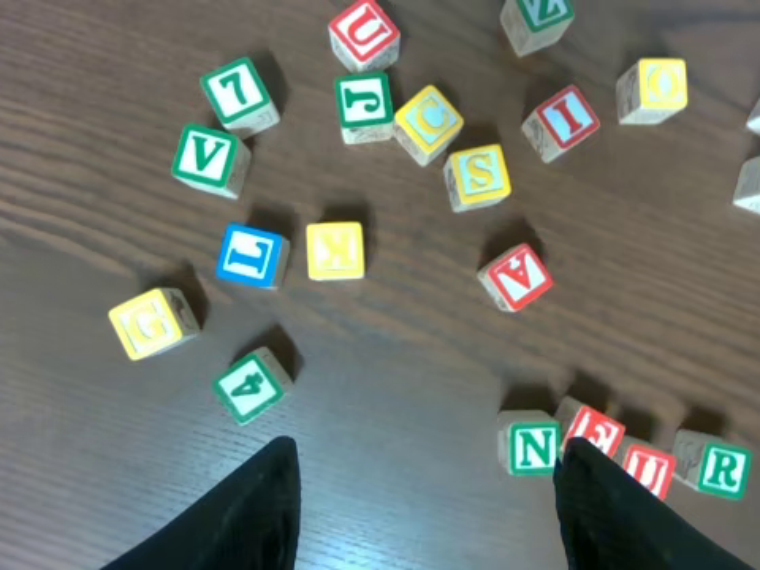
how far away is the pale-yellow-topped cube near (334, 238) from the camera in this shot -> The depth is 28.3 centimetres.
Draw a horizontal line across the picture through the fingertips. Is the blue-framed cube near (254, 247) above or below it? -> In the picture, the blue-framed cube near (254, 247) is above the fingertips.
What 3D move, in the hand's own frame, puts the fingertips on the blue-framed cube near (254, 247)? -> Move 9.2 centimetres left, 3.2 centimetres down and 18.9 centimetres forward.
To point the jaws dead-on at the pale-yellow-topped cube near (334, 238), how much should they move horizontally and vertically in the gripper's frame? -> Go 4.9 centimetres left and 2.9 centimetres down.
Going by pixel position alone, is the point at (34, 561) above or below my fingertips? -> The point at (34, 561) appears below the fingertips in the photo.
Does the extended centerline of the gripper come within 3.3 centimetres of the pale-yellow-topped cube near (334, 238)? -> No
